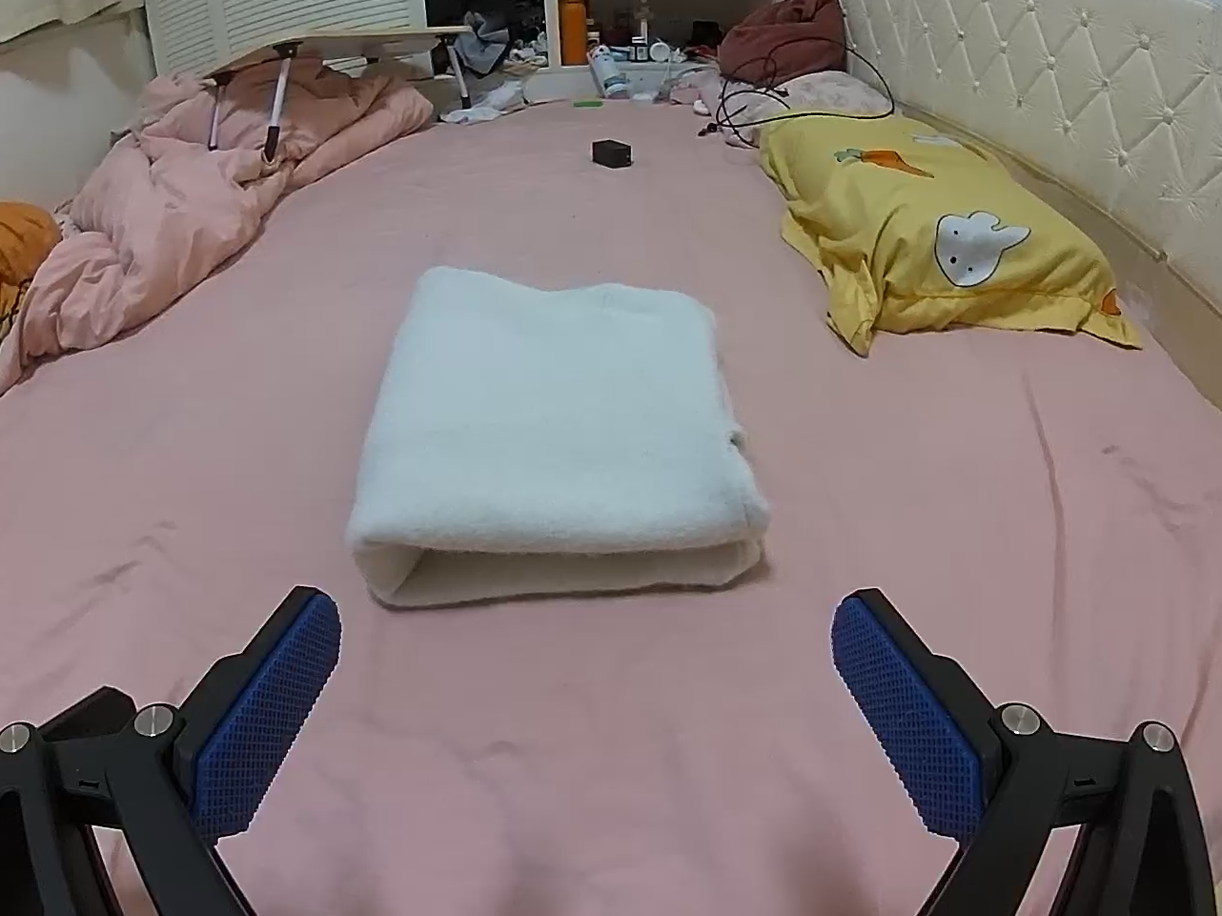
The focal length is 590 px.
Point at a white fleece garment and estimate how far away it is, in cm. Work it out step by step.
Pixel: (554, 446)
Edges: (363, 442), (735, 417)
Size in pixels = sqrt((735 - 363)^2 + (442 - 417)^2) = 373 px
True size ≈ 21.8 cm
Distance = focal length * true size / size in pixels = 590 * 21.8 / 373 = 34.5 cm
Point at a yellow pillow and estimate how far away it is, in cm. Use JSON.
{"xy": [940, 246], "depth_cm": 46.2}
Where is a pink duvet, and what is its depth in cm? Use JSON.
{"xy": [206, 208], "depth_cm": 69.4}
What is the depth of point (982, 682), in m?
0.244
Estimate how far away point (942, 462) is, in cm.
37.1
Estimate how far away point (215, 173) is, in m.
0.743
